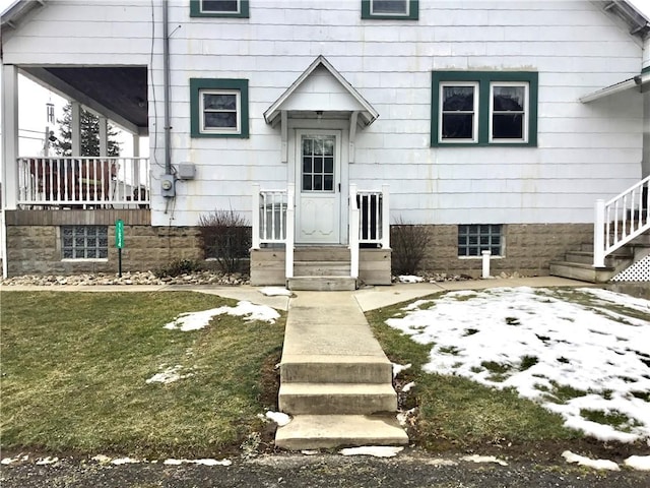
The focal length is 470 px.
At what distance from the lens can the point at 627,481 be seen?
9.20 feet

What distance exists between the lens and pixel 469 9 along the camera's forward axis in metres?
9.41

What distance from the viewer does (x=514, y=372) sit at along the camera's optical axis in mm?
4105

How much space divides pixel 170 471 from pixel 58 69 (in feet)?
31.5

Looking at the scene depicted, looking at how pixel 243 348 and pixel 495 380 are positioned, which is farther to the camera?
pixel 243 348

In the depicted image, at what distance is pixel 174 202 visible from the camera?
9.45m

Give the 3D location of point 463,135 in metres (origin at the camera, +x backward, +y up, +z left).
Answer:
(-9.60, 2.20, -2.82)

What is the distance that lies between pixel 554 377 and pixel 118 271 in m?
8.13

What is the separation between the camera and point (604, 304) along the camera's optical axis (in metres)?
6.24

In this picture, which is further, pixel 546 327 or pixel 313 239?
pixel 313 239

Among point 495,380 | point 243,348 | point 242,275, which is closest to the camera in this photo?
point 495,380

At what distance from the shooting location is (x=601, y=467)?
2943mm

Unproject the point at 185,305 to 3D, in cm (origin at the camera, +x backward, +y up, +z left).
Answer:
(-654, -85, 193)

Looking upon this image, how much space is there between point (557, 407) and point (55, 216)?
9183 mm

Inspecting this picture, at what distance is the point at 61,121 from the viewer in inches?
1842

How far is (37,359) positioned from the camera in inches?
188

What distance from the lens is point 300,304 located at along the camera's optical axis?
6.50m

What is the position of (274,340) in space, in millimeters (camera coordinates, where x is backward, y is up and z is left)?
(-4961, -1008, 528)

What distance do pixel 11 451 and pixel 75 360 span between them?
1585mm

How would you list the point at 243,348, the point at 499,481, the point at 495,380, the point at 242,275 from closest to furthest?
the point at 499,481 < the point at 495,380 < the point at 243,348 < the point at 242,275

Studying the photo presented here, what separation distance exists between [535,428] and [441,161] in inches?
273

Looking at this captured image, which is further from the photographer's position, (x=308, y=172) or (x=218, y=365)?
(x=308, y=172)

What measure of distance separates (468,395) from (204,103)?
7.79m
